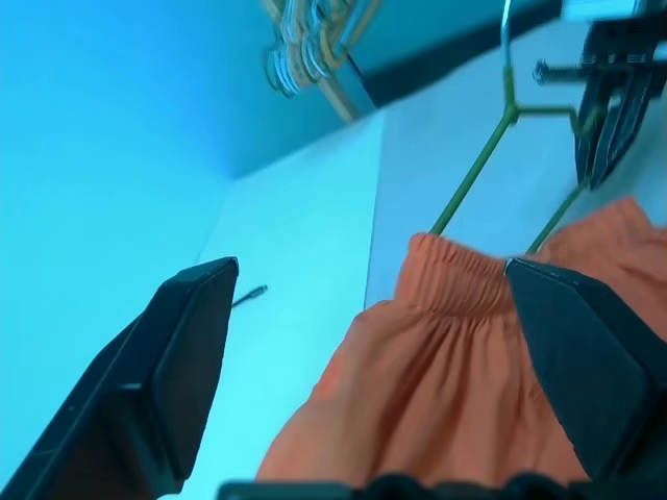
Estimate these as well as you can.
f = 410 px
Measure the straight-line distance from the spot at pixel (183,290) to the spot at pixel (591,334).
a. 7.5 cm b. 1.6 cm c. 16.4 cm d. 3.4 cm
a. 7.5 cm
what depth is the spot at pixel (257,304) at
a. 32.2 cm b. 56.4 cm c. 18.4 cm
b. 56.4 cm
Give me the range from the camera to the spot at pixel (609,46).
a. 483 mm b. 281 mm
b. 281 mm
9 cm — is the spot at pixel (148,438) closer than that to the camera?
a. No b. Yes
b. Yes
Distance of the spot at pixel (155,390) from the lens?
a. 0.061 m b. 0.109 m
a. 0.061 m
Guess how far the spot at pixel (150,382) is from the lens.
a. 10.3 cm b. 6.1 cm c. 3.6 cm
b. 6.1 cm
